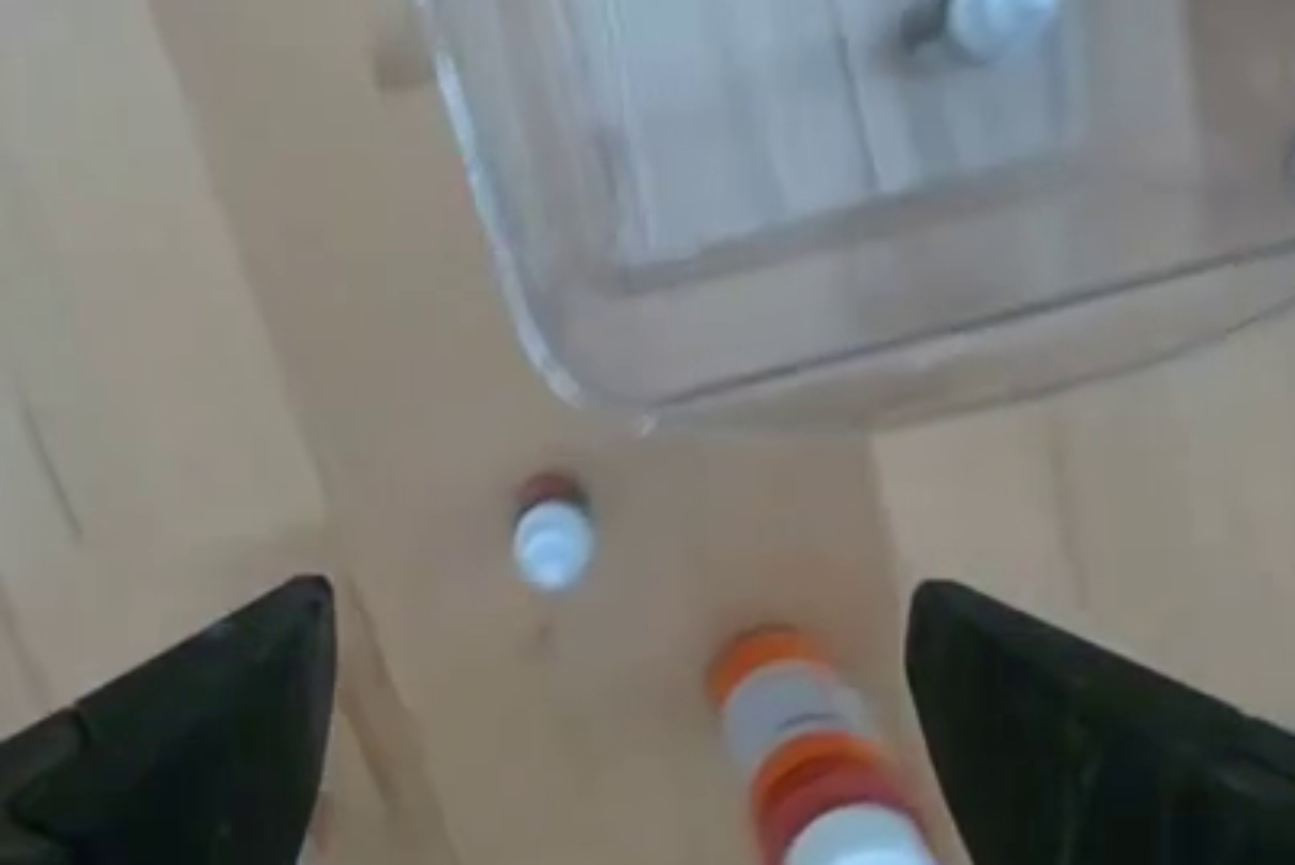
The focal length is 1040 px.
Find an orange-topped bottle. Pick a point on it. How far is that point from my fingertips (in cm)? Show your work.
Where the fingertips would meet: at (640, 648), depth ≈ 10.9 cm
Orange-topped bottle: at (817, 802), depth ≈ 20.8 cm
Ahead = object depth - fingertip depth = 20.8 - 10.9 = 9.9 cm
Right of the fingertips ≈ 4.5 cm
Down from the fingertips ≈ 4.8 cm
Distance = √(ahead² + right² + down²) = √(9.9² + 4.5² + 4.8²) = 11.9 cm
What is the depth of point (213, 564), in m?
0.277
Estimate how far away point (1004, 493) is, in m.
0.270
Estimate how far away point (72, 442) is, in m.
0.269
